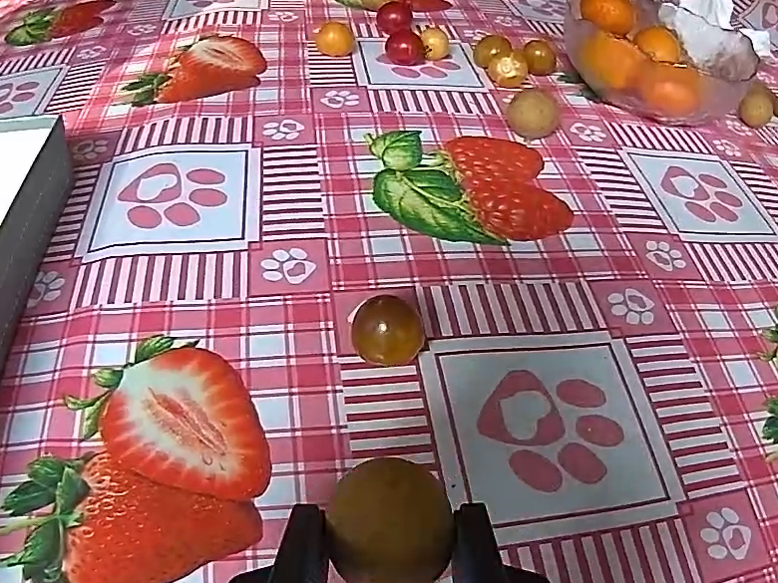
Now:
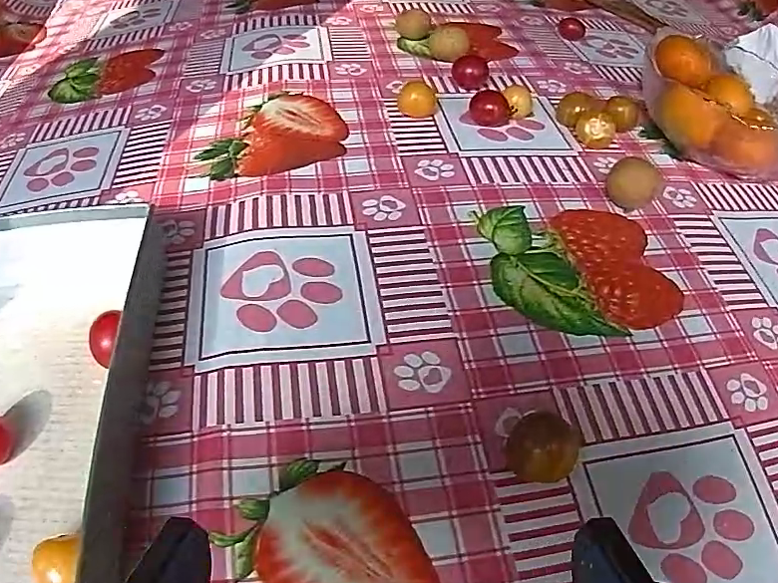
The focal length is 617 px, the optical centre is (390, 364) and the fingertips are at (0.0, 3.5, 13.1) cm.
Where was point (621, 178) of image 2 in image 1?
[521, 108]
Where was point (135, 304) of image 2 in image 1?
[28, 202]
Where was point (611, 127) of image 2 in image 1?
[523, 66]
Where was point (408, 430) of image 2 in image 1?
[264, 314]
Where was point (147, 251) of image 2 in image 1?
[48, 158]
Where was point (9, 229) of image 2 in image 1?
out of view
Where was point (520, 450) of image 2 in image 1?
[362, 332]
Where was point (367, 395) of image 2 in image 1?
[231, 283]
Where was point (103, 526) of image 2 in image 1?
out of view
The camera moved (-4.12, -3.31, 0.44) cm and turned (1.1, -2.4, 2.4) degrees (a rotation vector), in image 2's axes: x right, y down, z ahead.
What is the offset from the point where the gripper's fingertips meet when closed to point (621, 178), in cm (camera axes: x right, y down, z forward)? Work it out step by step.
Same point in image 1: (521, 108)
Lens distortion: too large to triangulate
Depth: about 26.7 cm
Right of the camera: about 10.9 cm
Down from the camera: about -8.8 cm
Offset = (right, down, depth) - fingertips = (10.9, -8.8, 26.7) - (0.0, 3.5, 13.1) = (10.9, -12.3, 13.6) cm
Would the fingertips close on that exact spot? no
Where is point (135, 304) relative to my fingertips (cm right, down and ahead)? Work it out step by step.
Same point in image 1: (28, 202)
Lens distortion: too large to triangulate
Depth: about 20.2 cm
Right of the camera: about -8.9 cm
Down from the camera: about -2.1 cm
Offset = (right, down, depth) - fingertips = (-8.9, -2.1, 20.2) - (0.0, 3.5, 13.1) = (-8.9, -5.6, 7.1) cm
Would the fingertips close on that exact spot? no
